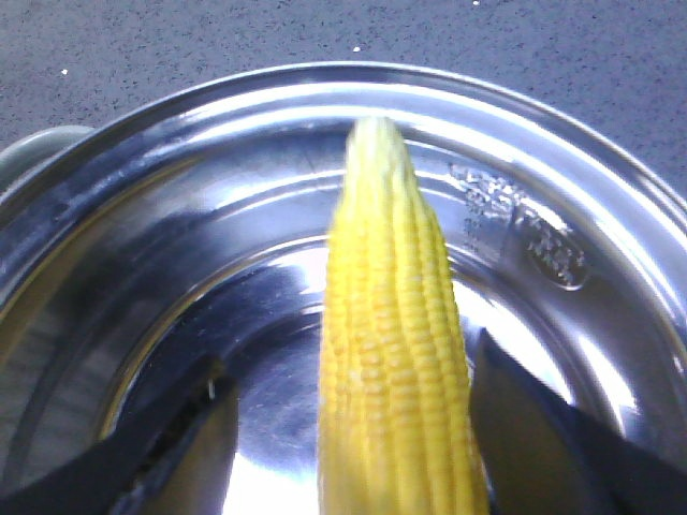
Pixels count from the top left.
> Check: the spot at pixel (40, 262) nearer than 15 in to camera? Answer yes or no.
Yes
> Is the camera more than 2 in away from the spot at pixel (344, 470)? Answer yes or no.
Yes
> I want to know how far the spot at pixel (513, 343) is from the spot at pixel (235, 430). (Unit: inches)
4.2
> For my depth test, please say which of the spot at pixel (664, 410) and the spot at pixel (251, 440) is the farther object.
spot at pixel (251, 440)
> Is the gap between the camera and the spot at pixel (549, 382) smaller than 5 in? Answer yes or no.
No
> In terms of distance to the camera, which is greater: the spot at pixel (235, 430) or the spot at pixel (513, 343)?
spot at pixel (513, 343)
